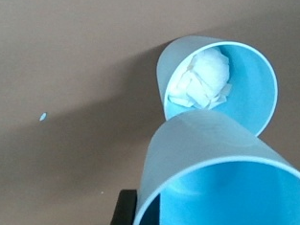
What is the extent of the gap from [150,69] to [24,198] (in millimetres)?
158

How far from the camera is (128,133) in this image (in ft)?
1.068

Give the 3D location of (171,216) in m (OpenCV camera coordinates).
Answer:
(0.012, 0.054, 0.200)

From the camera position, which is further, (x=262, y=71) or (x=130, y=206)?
(x=262, y=71)

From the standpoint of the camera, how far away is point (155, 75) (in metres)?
0.310

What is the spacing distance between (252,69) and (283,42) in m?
0.081

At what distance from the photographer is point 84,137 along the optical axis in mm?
320

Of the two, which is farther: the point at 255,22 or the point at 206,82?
the point at 255,22

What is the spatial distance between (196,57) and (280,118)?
12.2 cm

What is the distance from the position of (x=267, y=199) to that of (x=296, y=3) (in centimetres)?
19.8

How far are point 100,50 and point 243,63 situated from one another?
112 mm

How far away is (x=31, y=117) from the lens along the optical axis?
30.6cm

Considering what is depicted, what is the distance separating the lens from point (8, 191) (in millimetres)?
328

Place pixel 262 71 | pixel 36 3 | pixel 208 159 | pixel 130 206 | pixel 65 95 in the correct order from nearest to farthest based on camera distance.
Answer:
pixel 208 159, pixel 130 206, pixel 262 71, pixel 36 3, pixel 65 95

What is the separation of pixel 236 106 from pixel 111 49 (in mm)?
108

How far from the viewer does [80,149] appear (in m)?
0.323

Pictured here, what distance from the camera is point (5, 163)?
0.318 metres

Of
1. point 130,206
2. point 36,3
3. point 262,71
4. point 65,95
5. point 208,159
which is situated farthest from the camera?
point 65,95

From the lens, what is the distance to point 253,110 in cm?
26.4

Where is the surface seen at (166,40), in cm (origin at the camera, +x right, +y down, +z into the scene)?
(1.3, -5.9, 30.0)

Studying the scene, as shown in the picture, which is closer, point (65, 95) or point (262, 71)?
point (262, 71)

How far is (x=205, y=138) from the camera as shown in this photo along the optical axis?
0.148m

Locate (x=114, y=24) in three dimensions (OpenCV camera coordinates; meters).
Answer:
(-0.028, -0.070, 0.289)
